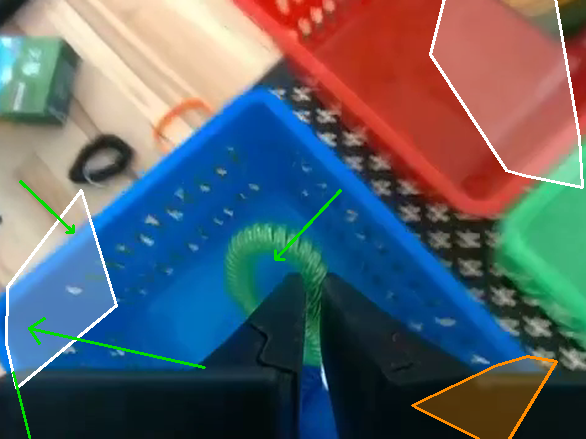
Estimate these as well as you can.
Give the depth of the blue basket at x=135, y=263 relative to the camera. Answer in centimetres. 14.3 cm
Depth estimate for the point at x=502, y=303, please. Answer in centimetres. 15.5 cm
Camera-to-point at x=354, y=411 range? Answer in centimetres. 7.3 cm
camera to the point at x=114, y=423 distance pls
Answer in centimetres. 3.4 cm
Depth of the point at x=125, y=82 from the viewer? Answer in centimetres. 35.2 cm
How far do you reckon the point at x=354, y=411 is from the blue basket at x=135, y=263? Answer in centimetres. 10.0 cm
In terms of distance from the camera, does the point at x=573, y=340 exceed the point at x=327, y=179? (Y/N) Y
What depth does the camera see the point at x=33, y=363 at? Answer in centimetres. 11.5 cm
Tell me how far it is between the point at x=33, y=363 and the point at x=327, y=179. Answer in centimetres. 10.4 cm
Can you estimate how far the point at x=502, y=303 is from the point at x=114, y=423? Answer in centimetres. 15.5 cm
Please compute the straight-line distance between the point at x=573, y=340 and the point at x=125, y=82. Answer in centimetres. 36.6 cm
